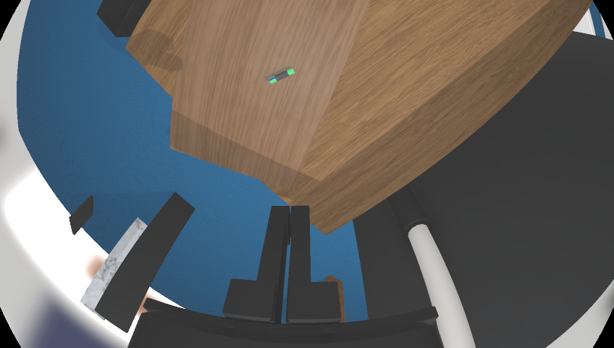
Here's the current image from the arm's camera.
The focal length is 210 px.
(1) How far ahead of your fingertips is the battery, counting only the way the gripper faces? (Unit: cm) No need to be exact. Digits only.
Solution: 24
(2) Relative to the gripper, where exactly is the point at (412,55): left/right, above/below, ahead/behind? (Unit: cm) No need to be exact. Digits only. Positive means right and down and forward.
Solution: [+19, -13, +24]
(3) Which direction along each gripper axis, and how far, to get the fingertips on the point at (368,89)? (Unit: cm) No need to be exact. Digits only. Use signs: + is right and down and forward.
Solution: [+11, -6, +25]
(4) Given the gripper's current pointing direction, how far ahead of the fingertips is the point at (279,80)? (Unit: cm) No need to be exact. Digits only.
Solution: 25
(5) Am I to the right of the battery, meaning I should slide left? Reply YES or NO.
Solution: YES.
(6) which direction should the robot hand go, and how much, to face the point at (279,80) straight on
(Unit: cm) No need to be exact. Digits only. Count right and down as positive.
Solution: [-3, -7]
